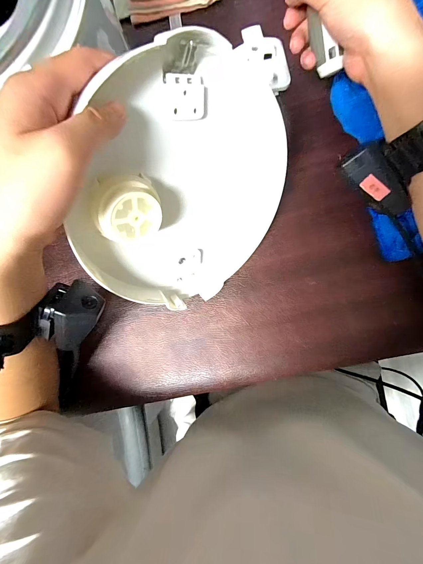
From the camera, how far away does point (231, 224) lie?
0.924 ft

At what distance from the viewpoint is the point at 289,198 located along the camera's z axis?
0.312 metres

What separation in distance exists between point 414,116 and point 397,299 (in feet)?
0.565

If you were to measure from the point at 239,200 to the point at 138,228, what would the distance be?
0.118 metres

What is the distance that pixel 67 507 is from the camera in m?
0.213

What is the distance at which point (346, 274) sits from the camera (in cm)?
29.8

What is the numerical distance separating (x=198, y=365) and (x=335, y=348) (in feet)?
0.522

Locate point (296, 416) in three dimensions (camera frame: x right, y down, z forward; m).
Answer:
(0.104, 0.165, 0.320)

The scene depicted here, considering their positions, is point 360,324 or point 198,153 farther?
point 360,324

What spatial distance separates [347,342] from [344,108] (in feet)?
0.835

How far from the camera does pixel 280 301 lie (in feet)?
1.009

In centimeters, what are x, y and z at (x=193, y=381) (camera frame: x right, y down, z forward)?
(-2.2, 11.9, 31.4)

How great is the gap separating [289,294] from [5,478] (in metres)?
0.311

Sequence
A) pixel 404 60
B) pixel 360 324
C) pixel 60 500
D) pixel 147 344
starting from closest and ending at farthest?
1. pixel 404 60
2. pixel 60 500
3. pixel 360 324
4. pixel 147 344

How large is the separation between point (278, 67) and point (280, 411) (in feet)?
1.410

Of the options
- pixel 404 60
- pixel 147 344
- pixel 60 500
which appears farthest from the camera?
pixel 147 344

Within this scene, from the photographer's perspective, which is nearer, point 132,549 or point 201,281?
point 132,549

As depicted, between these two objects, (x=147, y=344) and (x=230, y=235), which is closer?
(x=230, y=235)

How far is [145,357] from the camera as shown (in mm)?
322

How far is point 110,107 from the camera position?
155mm

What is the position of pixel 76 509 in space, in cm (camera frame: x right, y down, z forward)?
(-11.2, 18.9, 21.7)

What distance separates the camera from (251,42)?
313 millimetres

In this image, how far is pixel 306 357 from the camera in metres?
0.300
